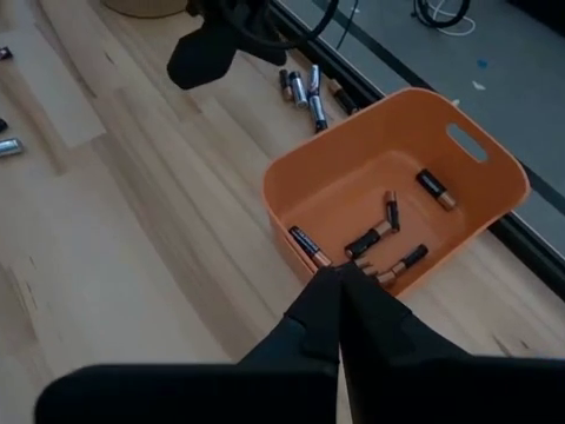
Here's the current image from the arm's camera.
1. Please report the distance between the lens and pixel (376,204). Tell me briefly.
The distance between the lens and pixel (376,204) is 38.2 cm.
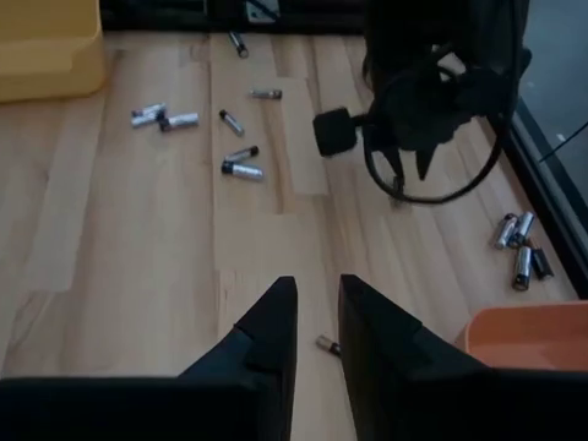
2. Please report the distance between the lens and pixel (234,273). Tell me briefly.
The distance between the lens and pixel (234,273) is 40.2 cm.
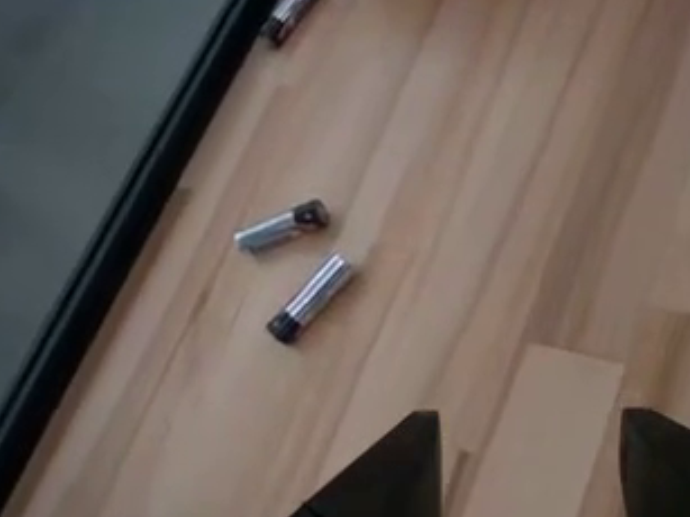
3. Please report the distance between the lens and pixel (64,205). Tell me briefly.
The distance between the lens and pixel (64,205) is 206.9 cm.
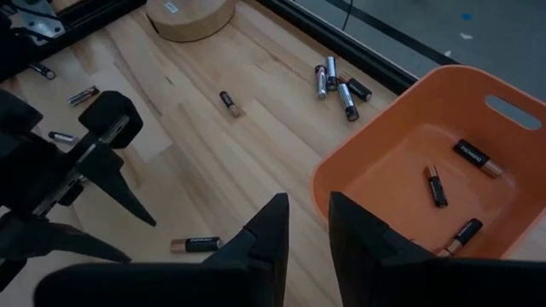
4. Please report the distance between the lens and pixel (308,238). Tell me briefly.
The distance between the lens and pixel (308,238) is 27.6 cm.
